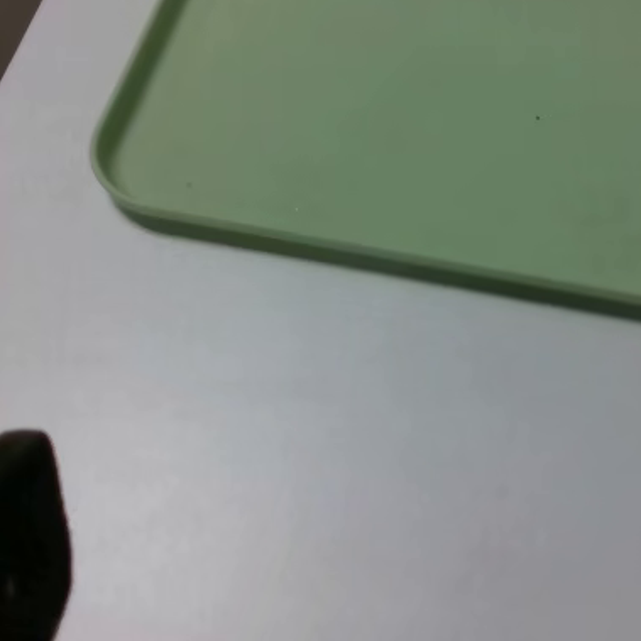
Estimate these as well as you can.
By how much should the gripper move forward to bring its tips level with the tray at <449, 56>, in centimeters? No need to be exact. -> ~34 cm.
